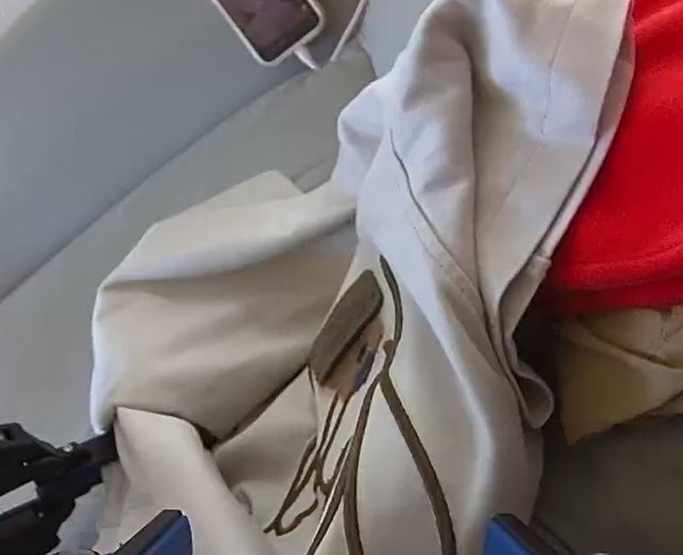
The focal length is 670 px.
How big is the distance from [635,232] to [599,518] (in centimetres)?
9.8

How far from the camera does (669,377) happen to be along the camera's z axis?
157 millimetres

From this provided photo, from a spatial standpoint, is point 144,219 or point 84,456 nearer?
point 84,456

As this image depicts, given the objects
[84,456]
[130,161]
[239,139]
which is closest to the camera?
[84,456]

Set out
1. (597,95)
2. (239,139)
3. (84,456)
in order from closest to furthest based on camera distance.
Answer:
(597,95), (84,456), (239,139)

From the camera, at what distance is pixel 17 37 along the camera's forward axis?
68.4 centimetres

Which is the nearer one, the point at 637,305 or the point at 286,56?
the point at 637,305

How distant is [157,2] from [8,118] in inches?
9.35

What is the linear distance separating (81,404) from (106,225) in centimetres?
26.6

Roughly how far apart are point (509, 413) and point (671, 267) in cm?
5.3

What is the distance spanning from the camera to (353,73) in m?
0.558

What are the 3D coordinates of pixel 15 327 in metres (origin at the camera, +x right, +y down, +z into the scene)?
(-0.355, 0.044, 0.667)

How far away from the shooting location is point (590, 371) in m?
0.182

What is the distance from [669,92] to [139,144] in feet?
2.061

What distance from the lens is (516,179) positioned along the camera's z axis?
0.173 m

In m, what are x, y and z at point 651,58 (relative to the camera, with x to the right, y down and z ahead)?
(0.083, -0.063, 0.163)

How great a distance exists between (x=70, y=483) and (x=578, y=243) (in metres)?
0.252

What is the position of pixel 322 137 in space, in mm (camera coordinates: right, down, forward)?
(-14, -109, 509)

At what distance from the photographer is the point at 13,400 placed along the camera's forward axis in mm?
542

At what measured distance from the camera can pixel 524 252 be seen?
0.542 ft

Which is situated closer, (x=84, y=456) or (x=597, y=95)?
(x=597, y=95)

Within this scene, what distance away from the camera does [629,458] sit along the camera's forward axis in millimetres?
198

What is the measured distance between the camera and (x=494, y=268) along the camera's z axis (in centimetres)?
16.8
